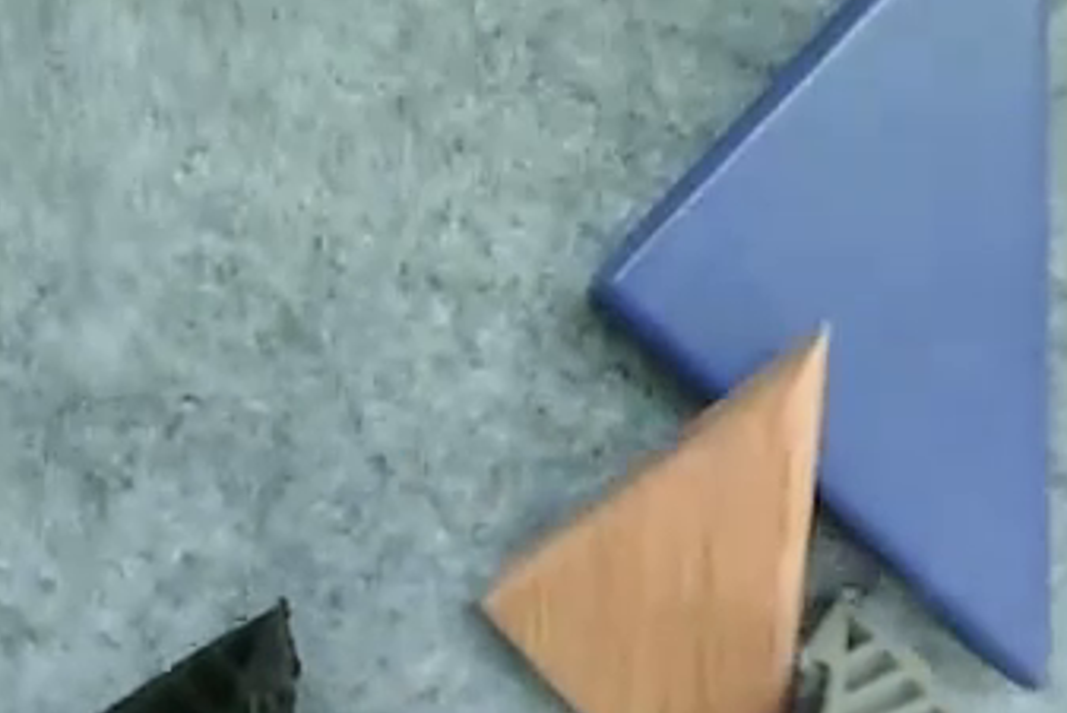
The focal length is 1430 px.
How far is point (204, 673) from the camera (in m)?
0.114
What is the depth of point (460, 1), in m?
0.117
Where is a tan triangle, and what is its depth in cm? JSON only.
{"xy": [650, 610], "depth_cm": 11.2}
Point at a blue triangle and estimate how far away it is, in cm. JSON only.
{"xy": [869, 204], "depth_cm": 11.2}
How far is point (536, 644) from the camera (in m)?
0.116
